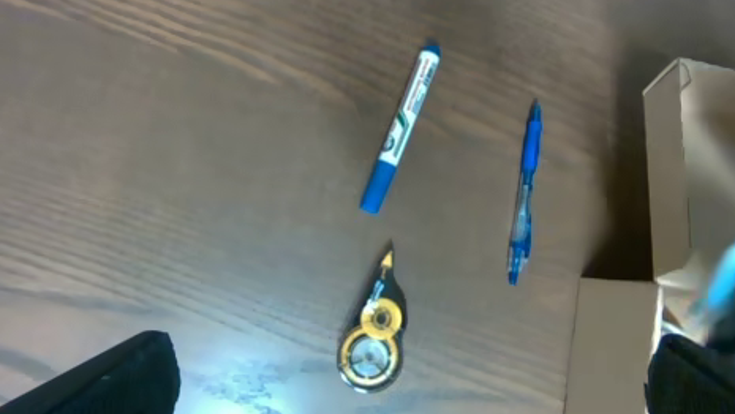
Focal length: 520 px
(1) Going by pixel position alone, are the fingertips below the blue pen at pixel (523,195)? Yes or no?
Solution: Yes.
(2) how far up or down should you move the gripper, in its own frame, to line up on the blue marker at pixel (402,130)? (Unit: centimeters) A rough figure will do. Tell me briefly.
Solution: The gripper should go 6 cm down.
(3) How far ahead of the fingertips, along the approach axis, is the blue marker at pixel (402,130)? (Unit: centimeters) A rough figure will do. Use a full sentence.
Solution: The forward offset of the blue marker at pixel (402,130) from the gripper's fingertips along the gripper's axis is 29 cm.
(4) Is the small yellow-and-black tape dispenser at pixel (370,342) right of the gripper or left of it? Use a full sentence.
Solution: In the photo, the small yellow-and-black tape dispenser at pixel (370,342) is found to the left of the gripper.
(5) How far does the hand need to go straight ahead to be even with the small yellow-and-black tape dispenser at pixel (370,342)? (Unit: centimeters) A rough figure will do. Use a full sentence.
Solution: To be level with the small yellow-and-black tape dispenser at pixel (370,342), the gripper must still advance 20 cm.
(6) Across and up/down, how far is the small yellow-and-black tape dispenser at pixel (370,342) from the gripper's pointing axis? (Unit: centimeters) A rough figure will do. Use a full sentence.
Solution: It's 3 cm left and 19 cm down in the gripper's frame.
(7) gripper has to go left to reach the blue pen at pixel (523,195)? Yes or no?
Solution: No.
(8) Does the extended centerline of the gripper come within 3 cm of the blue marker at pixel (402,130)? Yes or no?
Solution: No.
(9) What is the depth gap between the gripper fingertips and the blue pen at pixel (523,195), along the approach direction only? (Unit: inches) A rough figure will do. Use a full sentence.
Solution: In the pointing direction, the distance still to close between the jaws and the blue pen at pixel (523,195) is 11 in.
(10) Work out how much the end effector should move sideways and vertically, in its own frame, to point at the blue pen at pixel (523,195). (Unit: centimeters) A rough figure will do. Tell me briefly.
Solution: It's 9 cm right and 12 cm down.
